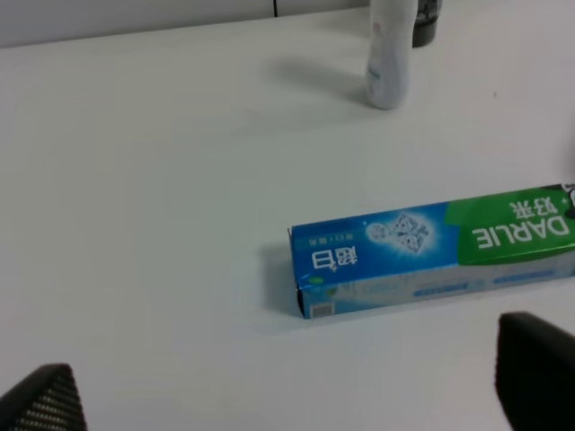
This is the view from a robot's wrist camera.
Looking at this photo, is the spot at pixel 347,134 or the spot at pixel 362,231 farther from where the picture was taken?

spot at pixel 347,134

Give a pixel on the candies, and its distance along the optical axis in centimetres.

no candies visible

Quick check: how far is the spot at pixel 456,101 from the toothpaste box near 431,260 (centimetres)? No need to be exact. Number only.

24

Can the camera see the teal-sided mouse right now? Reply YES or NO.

NO

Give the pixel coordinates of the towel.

not in this picture

